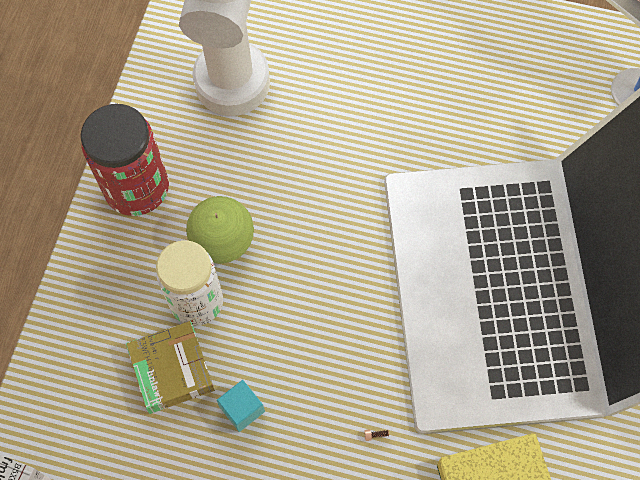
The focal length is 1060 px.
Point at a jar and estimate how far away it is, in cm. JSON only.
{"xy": [124, 159], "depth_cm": 116.5}
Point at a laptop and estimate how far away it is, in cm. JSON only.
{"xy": [523, 283], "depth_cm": 124.3}
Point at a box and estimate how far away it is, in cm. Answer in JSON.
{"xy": [169, 367], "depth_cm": 119.6}
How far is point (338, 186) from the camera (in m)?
1.31
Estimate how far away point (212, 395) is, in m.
1.21
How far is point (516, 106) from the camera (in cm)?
134.7
